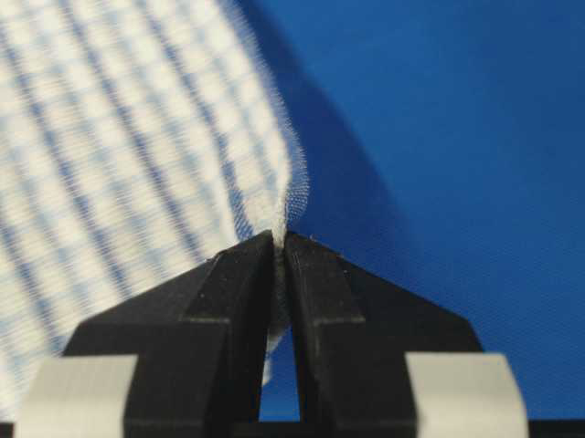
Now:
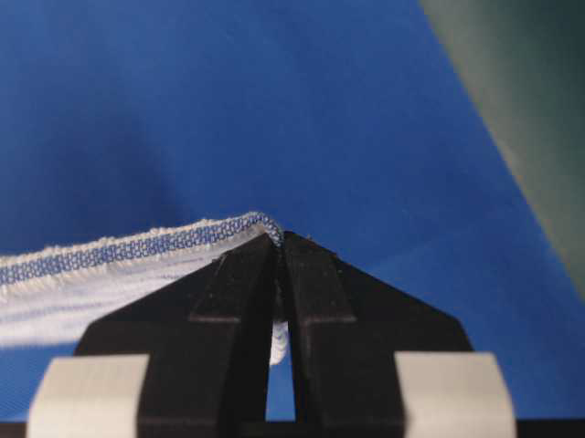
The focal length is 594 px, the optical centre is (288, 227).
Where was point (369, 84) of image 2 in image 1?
out of view
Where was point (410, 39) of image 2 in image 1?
out of view
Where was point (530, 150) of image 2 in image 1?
out of view
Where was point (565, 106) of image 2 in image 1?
out of view
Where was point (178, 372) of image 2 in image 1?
on the gripper
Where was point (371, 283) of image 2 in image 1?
on the gripper
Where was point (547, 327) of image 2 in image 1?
out of view
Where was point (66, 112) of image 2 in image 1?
out of view
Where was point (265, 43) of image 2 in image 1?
out of view
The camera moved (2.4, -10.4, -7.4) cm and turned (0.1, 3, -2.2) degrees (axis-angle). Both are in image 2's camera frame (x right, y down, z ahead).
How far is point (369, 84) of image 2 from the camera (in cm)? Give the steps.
Same point in image 1: out of view, so can't triangulate
Estimated depth ≈ 34.3 cm
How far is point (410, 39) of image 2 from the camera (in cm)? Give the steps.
Same point in image 1: out of view, so can't triangulate
Estimated depth ≈ 35.2 cm
